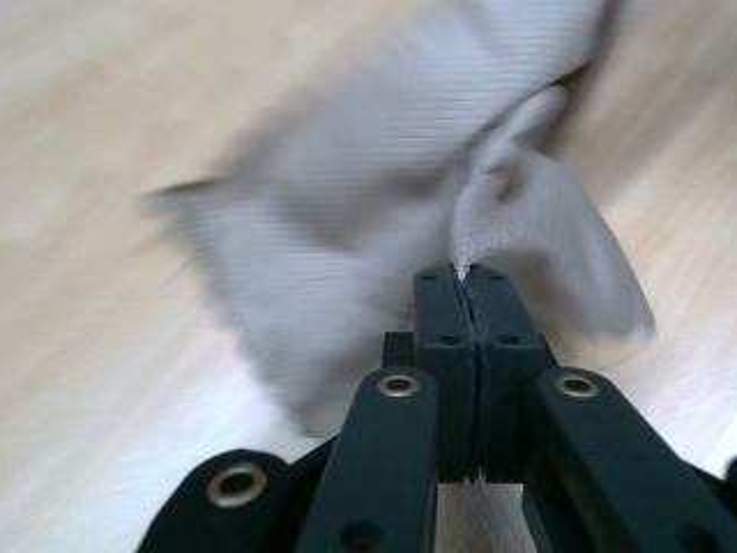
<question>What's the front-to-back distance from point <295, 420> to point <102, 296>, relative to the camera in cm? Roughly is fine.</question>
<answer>about 3 centimetres</answer>
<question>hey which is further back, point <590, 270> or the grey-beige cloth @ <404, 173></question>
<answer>the grey-beige cloth @ <404, 173></answer>
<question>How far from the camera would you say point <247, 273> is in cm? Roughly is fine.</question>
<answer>about 21 centimetres</answer>
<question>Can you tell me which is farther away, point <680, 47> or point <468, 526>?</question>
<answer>point <680, 47></answer>
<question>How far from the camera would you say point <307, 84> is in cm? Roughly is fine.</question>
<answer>about 27 centimetres</answer>
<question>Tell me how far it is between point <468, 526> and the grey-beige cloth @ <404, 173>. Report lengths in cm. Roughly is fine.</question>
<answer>about 13 centimetres</answer>
